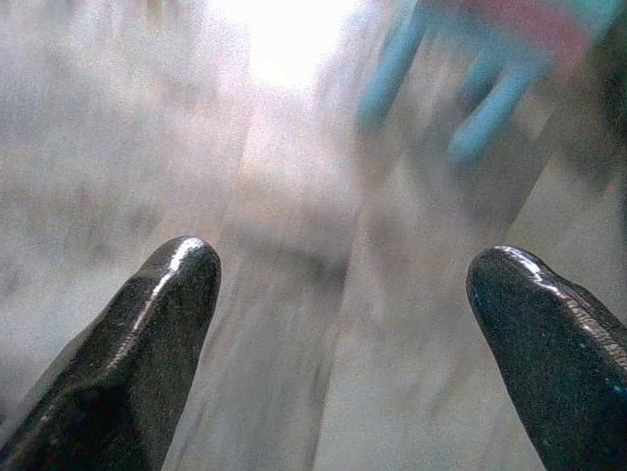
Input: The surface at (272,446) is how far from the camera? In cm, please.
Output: 65.0 centimetres
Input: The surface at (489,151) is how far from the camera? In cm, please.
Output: 105.6 centimetres
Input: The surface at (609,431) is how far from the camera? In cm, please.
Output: 6.0 centimetres
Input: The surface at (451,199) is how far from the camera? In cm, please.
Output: 95.4 centimetres
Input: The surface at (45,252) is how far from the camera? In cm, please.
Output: 70.2 centimetres
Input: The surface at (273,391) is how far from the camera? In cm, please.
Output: 68.5 centimetres
